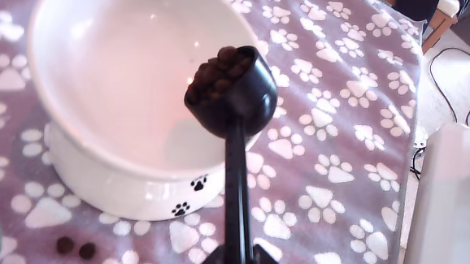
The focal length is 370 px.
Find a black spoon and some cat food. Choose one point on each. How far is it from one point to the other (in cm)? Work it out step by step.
Black spoon: at (235, 115), depth: about 17.3 cm
Cat food: at (215, 76), depth: about 18.3 cm
Offset across the image: about 2.3 cm
Depth offset = 18.3 - 17.3 = 1.0 cm
Distance = sqrt(offset across the image^2 + depth offset^2) = sqrt(2.3^2 + 1.0^2) = 2.5 cm
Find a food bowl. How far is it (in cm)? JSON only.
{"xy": [119, 44], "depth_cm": 22.0}
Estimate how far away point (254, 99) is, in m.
0.172
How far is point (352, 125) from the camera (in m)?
0.333
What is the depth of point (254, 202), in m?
0.253
